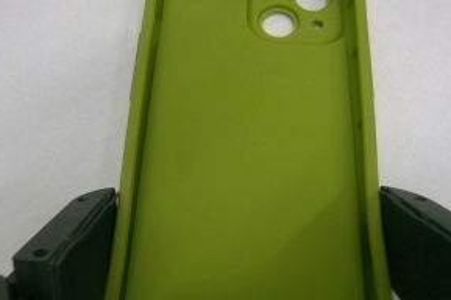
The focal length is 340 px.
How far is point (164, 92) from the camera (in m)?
0.10
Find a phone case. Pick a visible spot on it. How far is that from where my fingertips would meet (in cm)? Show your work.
Where the fingertips would meet: pixel (240, 207), depth ≈ 11.2 cm
Phone case: pixel (248, 289), depth ≈ 8.4 cm
Forward = object depth - fingertip depth = 8.4 - 11.2 = -2.8 cm
Right of the fingertips ≈ -0.1 cm
Down from the fingertips ≈ 1.9 cm
Total distance = √(forward² + right² + down²) = √((-2.8)² + (-0.1)² + 1.9²) = 3.4 cm
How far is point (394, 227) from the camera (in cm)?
8.0
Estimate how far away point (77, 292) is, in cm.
6.6
